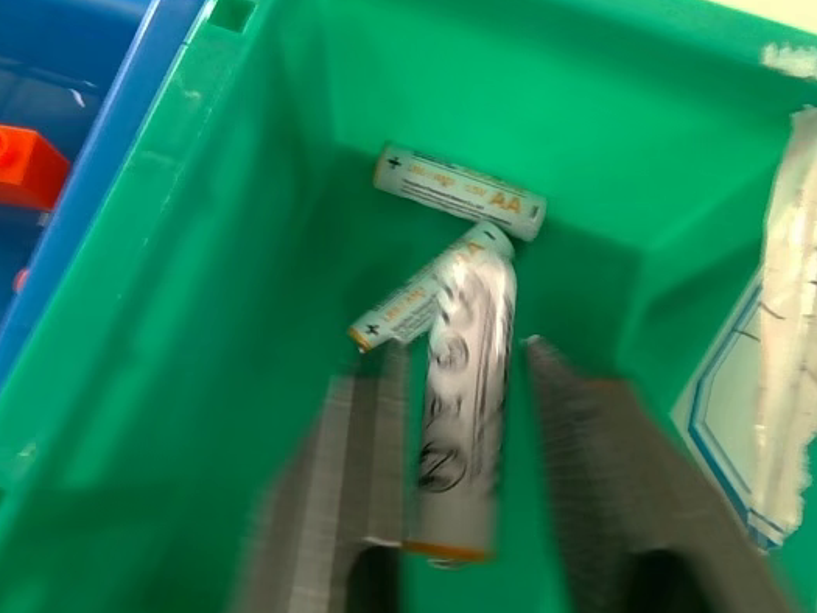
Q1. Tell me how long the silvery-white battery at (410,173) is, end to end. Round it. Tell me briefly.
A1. My estimate is 5 cm.

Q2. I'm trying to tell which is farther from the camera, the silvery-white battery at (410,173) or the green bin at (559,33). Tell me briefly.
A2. The silvery-white battery, by depth.

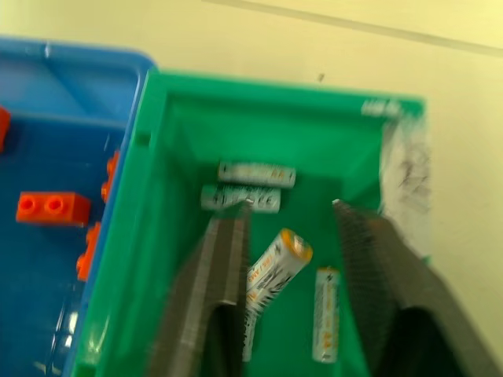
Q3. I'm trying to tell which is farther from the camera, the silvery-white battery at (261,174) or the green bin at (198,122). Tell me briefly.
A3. The silvery-white battery, by depth.

